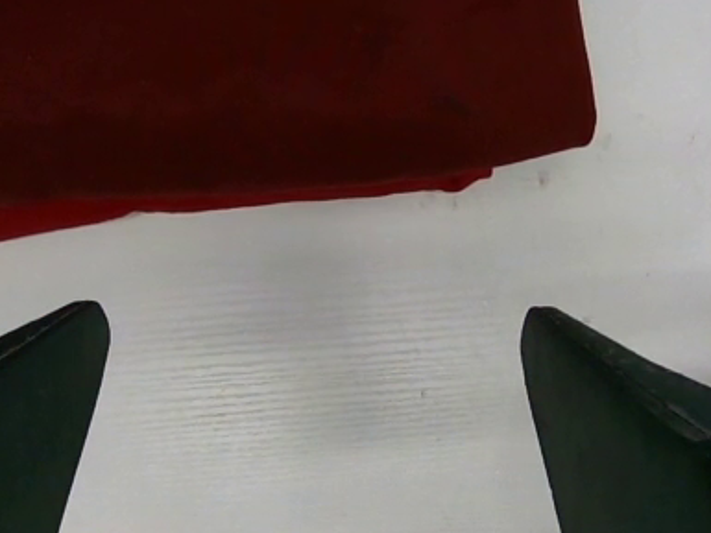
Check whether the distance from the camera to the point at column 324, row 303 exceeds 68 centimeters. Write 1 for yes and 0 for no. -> 0
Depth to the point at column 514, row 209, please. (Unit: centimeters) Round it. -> 30 centimeters
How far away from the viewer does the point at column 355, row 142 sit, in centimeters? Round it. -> 24 centimeters
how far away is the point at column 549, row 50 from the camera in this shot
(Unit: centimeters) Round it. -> 25 centimeters
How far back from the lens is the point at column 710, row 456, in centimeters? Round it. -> 8 centimeters
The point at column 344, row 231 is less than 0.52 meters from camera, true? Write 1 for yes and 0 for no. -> 1
